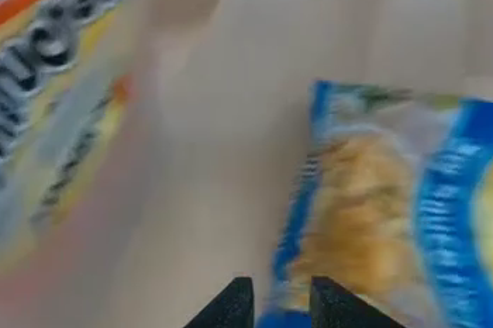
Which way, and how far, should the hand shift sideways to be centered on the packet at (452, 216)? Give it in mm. 60 to the right
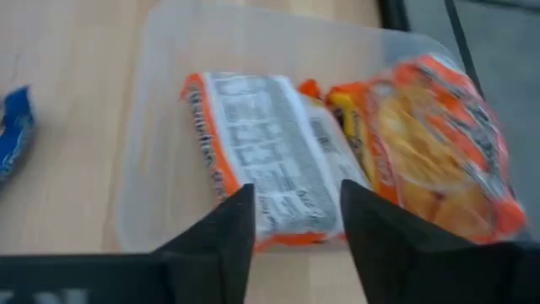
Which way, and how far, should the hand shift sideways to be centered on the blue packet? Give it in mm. 173 to the left
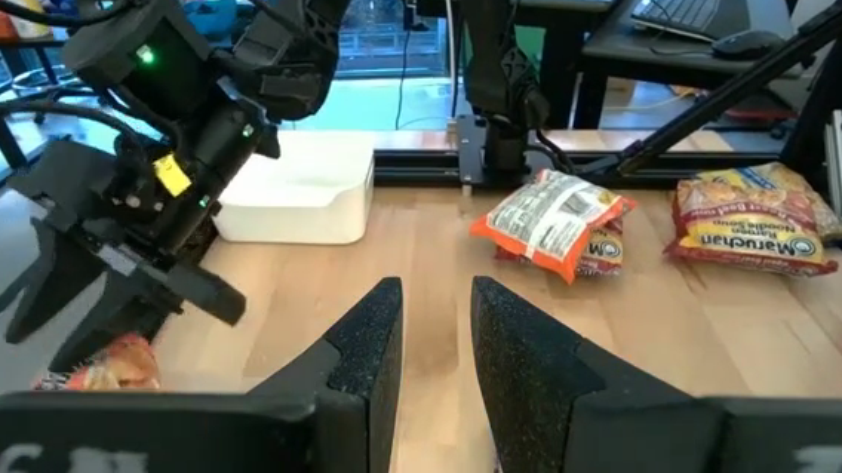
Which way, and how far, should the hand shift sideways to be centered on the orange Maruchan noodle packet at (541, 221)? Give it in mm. 142 to the right
